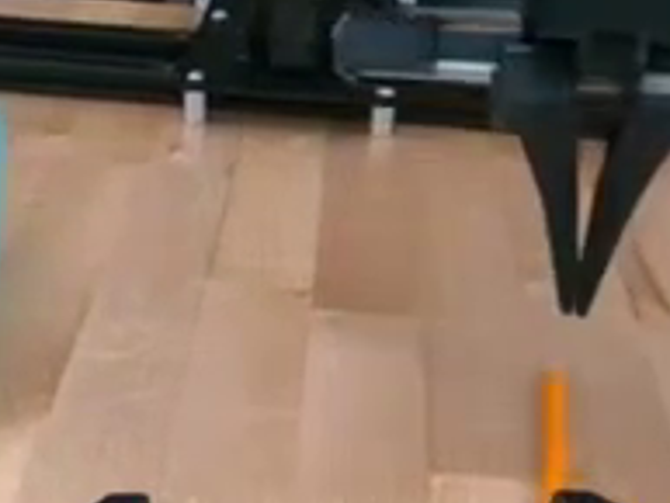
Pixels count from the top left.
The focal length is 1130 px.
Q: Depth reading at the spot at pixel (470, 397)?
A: Roughly 438mm.
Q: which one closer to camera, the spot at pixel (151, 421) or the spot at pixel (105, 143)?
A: The spot at pixel (151, 421) is closest.
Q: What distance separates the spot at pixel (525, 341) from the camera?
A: It's 477mm away.
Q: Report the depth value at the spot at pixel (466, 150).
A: Looks like 636mm.
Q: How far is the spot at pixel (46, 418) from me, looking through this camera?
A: 401mm or so.
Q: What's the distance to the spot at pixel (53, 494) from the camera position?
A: Approximately 366mm.
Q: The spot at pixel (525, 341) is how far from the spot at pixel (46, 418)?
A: I'd say 201mm.
